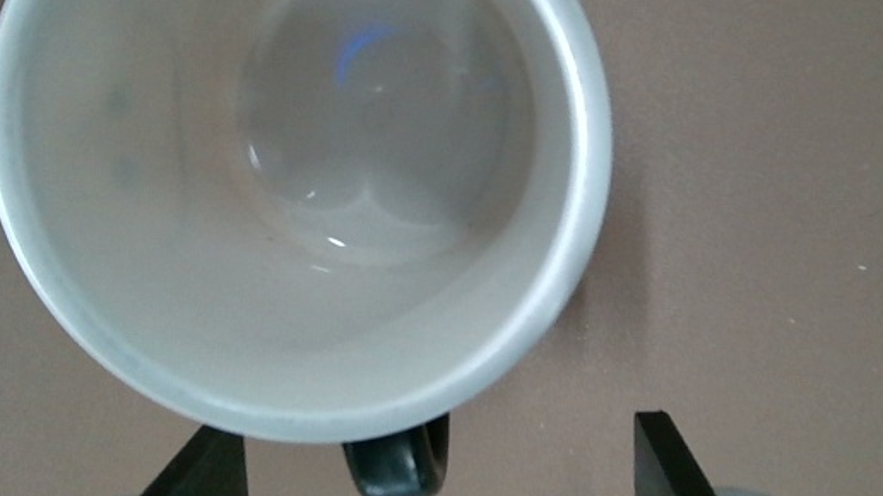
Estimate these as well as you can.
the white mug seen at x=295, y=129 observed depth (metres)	0.185
